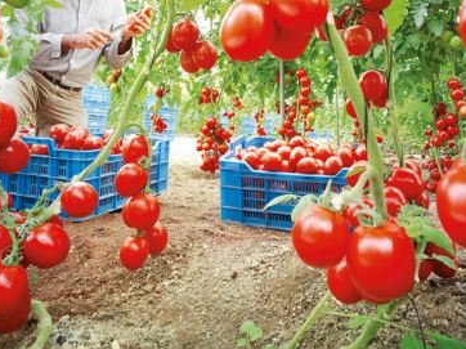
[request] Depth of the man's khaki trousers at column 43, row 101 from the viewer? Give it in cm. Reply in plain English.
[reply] The estimated depth of the man's khaki trousers at column 43, row 101 from the camera is 239.7 cm.
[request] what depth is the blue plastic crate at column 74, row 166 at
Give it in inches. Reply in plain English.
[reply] The range from the camera to the blue plastic crate at column 74, row 166 is 84.2 in.
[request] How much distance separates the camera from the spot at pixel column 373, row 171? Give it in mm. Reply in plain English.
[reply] Measured from the camera, the spot at pixel column 373, row 171 is 965 mm away.
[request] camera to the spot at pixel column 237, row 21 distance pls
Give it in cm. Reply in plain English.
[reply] From the lens, the spot at pixel column 237, row 21 is about 88.2 cm away.
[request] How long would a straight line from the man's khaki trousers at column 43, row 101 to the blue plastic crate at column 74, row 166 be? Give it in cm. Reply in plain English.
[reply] The distance of the man's khaki trousers at column 43, row 101 from the blue plastic crate at column 74, row 166 is about 45.5 cm.
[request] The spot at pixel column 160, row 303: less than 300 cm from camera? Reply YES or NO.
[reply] YES
